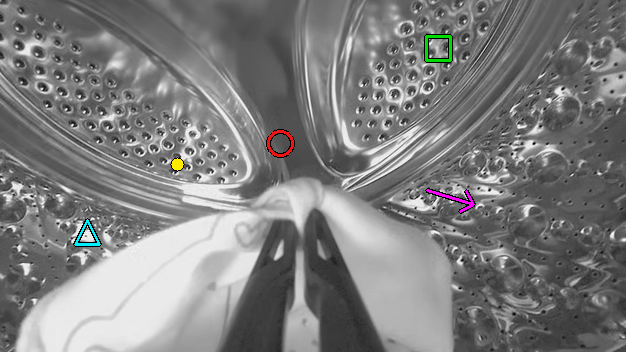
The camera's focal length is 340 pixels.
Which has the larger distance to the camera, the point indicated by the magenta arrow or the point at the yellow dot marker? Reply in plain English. The point at the yellow dot marker sits farther back.
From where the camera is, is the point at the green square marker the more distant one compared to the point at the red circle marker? Nope.
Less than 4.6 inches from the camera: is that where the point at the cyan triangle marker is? Nope.
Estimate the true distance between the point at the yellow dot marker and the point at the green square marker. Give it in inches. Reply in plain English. My estimate is 11 inches.
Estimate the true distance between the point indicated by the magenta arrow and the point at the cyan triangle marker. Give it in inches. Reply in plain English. That's roughly 13 inches.
